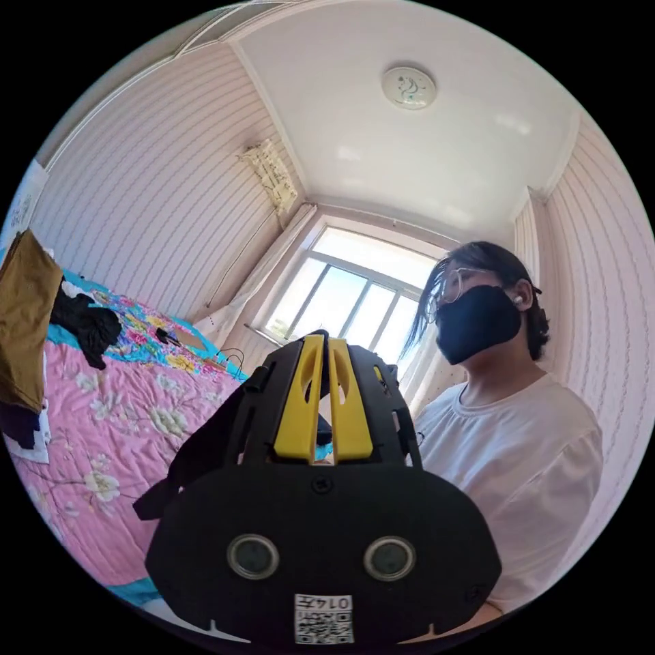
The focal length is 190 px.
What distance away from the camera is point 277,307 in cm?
269.5

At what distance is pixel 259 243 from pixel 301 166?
51.47 inches

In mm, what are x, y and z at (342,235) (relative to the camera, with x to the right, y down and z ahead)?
(208, -1562, 2808)

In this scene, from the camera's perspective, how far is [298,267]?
2745mm

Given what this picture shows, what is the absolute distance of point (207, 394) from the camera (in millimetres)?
950

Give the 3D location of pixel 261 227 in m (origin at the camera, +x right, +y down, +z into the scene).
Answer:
(-0.959, -1.504, 2.365)

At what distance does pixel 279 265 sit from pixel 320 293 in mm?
729

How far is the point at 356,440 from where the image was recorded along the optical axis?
6.4cm

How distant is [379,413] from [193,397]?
3.590 ft

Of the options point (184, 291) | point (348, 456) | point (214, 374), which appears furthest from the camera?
point (184, 291)

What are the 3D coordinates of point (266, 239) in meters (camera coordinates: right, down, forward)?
(-0.932, -1.402, 2.540)

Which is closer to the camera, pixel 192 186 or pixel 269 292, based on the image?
pixel 192 186

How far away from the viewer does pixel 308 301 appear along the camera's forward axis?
2608 millimetres

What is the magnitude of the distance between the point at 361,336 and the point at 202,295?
2.082 metres

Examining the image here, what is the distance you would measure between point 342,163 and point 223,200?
151.1 centimetres

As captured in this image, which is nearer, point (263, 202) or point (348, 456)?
point (348, 456)

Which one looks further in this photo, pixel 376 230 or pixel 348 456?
pixel 376 230

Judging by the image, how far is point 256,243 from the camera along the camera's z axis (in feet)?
8.004

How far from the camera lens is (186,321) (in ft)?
6.610

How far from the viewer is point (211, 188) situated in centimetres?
149.6

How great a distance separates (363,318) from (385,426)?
235.1 cm

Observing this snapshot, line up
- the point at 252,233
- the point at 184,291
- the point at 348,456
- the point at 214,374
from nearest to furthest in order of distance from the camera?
1. the point at 348,456
2. the point at 214,374
3. the point at 184,291
4. the point at 252,233

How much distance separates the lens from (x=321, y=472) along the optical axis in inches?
1.93
